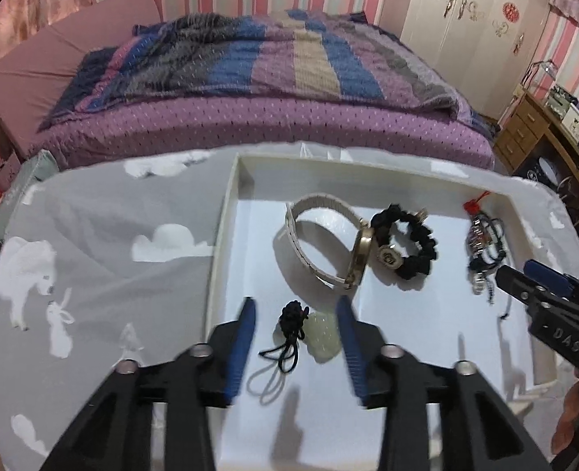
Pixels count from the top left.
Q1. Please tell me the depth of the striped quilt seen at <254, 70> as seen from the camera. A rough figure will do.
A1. About 0.81 metres

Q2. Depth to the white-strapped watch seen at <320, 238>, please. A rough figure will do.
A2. About 0.21 metres

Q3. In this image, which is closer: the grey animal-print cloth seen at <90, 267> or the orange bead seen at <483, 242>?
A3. The grey animal-print cloth

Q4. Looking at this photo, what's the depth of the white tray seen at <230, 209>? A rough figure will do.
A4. About 0.19 metres

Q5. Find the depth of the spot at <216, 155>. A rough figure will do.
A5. About 0.25 metres

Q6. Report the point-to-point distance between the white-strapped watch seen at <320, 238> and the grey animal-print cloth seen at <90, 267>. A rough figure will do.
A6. About 0.21 metres

